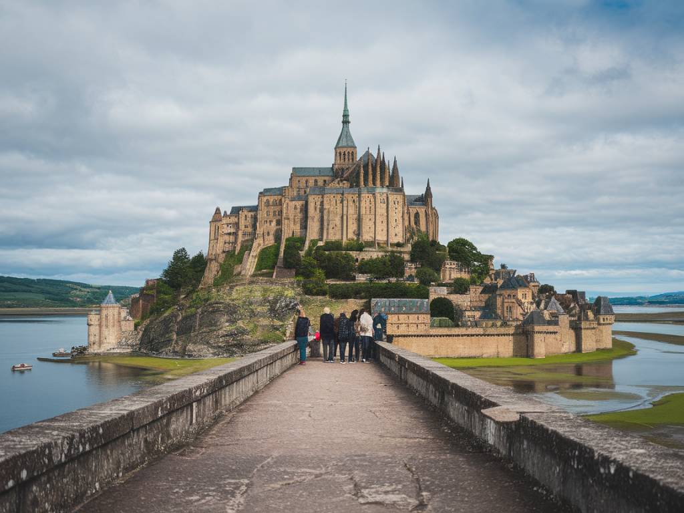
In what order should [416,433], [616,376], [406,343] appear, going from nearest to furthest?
[416,433], [616,376], [406,343]

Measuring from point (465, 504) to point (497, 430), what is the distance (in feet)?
5.64

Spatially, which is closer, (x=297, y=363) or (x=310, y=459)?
(x=310, y=459)

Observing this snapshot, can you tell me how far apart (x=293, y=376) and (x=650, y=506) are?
12.8m

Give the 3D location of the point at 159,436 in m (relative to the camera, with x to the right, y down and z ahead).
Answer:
(-1.99, 1.97, 6.99)

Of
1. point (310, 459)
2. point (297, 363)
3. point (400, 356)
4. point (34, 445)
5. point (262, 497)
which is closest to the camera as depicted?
point (34, 445)

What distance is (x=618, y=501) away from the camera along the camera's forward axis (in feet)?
13.3

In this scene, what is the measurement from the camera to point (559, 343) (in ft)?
247

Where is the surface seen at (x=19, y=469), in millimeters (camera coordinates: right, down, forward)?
(-2134, 1406, 4215)

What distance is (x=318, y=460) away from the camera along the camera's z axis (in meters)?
6.79

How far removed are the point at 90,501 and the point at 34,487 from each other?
0.89 meters

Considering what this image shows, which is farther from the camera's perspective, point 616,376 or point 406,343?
point 406,343

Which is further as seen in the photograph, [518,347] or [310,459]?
[518,347]

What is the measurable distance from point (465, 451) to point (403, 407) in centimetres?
348

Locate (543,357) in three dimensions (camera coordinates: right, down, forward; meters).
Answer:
(23.15, 11.63, 73.31)

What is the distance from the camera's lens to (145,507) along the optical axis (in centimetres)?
514

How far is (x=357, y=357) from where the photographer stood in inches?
826

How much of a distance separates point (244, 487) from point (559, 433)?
2778 millimetres

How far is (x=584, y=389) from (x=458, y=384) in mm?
42772

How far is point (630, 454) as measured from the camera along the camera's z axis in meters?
4.25

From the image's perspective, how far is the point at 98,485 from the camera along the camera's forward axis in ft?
17.9

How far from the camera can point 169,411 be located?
734 centimetres

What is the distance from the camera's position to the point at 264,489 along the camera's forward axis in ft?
18.6
